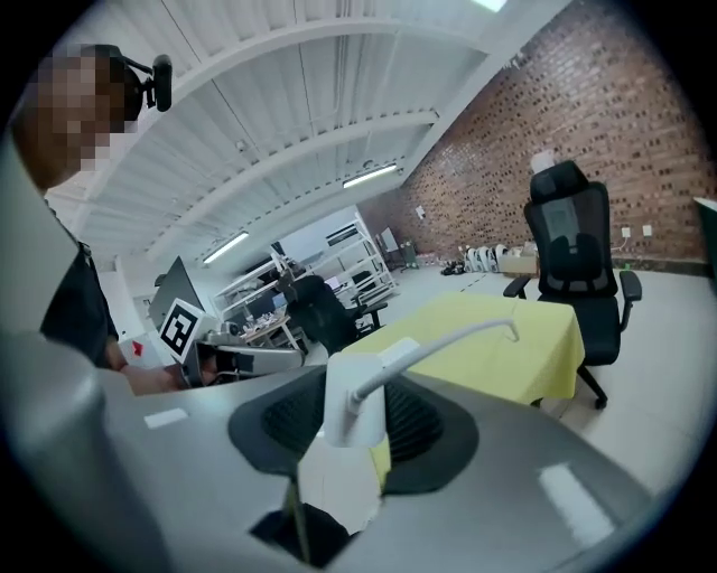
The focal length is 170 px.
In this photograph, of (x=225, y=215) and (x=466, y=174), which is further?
(x=225, y=215)

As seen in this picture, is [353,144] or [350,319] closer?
[350,319]

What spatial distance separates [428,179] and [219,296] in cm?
549.4

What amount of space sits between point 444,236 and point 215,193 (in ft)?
14.36

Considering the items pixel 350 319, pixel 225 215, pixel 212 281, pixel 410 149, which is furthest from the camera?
pixel 212 281

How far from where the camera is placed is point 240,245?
12.109 ft

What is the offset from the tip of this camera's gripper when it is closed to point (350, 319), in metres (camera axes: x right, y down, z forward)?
(-0.055, 0.272, 1.377)

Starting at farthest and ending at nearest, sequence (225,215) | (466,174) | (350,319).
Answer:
(225,215), (466,174), (350,319)

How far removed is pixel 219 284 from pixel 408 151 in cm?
569.1

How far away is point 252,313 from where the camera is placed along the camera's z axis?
313.4 centimetres

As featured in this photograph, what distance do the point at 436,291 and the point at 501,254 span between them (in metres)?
1.20

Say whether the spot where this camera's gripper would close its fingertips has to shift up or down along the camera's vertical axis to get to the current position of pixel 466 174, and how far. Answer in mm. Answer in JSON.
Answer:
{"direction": "up", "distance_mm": 1837}

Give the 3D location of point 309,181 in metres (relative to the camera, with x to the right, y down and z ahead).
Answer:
(-0.939, -2.020, 3.003)

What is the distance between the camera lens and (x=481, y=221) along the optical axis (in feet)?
7.88

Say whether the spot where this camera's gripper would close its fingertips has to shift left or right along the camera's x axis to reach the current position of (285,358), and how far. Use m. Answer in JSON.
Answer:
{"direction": "left", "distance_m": 0.074}

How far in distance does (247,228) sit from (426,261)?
4.68 meters

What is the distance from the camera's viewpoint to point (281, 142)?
1.71m

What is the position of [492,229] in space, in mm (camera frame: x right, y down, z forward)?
(2213, -872, 2262)

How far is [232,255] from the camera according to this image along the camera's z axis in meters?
3.71

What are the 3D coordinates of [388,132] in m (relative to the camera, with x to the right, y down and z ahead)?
(0.553, -2.674, 2.380)

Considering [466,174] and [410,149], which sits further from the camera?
[410,149]

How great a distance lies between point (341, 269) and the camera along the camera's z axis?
5.06 metres

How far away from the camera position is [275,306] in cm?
319.8

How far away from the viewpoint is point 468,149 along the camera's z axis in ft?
6.15

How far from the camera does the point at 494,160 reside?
1.61 metres

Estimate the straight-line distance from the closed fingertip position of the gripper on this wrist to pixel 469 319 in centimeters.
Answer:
56.1

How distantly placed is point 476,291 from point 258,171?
3.42 m
